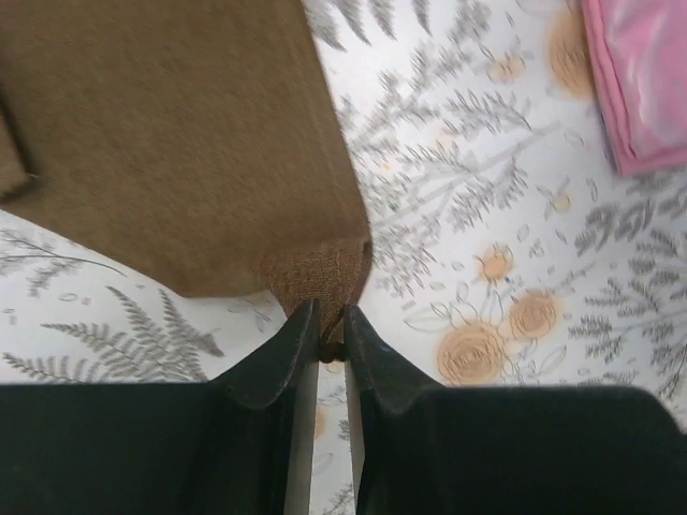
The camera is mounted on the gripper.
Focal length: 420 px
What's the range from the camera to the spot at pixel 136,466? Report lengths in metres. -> 0.030
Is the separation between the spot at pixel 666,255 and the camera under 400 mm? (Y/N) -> Y
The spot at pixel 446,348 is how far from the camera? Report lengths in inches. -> 9.4
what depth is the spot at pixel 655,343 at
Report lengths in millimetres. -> 244
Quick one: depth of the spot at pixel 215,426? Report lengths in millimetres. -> 37
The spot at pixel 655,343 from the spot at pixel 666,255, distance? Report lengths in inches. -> 2.1
